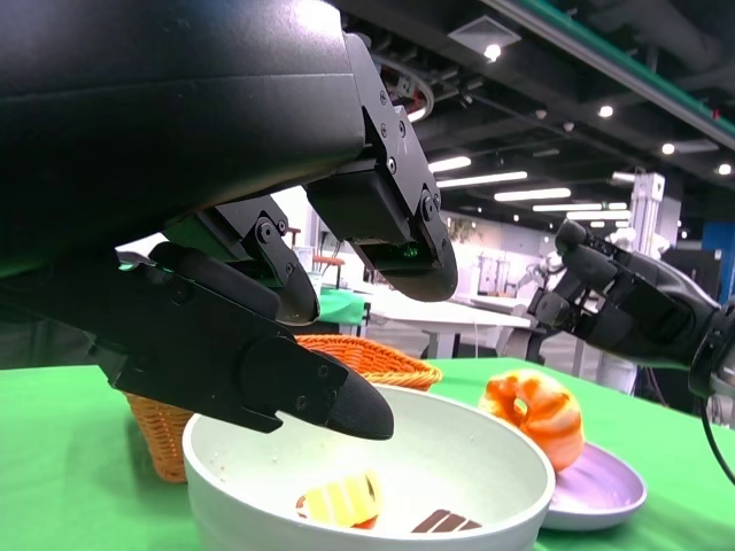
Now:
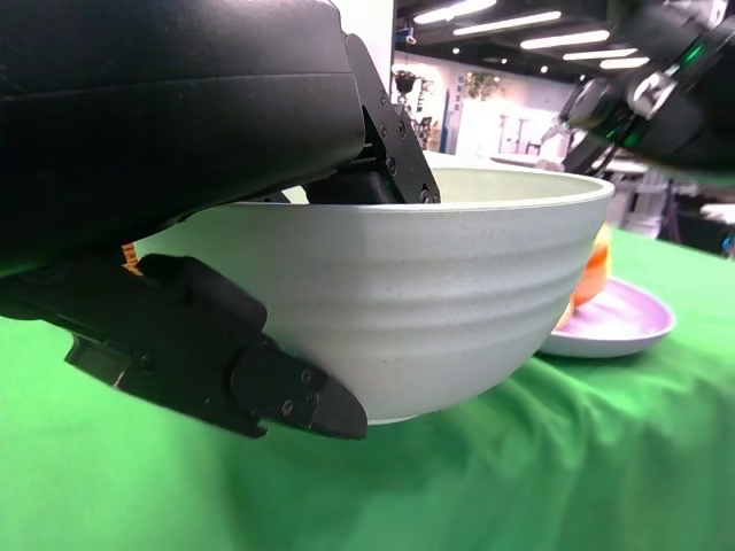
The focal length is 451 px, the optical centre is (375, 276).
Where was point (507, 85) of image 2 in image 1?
[483, 230]
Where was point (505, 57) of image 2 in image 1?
[481, 207]
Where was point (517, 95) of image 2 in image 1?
[493, 239]
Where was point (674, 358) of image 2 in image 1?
[650, 530]
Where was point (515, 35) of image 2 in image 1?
[488, 189]
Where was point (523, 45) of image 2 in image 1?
[496, 197]
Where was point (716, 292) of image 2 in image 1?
[686, 454]
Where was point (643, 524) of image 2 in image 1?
out of view
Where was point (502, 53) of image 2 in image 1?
[477, 203]
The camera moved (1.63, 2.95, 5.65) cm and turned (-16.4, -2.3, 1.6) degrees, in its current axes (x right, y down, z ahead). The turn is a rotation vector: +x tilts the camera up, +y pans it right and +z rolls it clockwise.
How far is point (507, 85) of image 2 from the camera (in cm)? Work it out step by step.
Same point in image 1: (483, 230)
Lens distortion: small
Without the rotation = (483, 230) rotated by (16.4, 2.3, -1.6) degrees = (508, 87)
Parallax in y = 87 - 85 = 2 px, too small to triangulate
Depth by eye: about 534.4 cm
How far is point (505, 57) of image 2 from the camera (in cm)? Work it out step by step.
Same point in image 1: (481, 207)
Lens distortion: small
Without the rotation = (481, 207) rotated by (16.4, 2.3, -1.6) degrees = (507, 59)
Parallax in x = 507 - 505 = 2 px, too small to triangulate
Depth by eye: about 542.8 cm
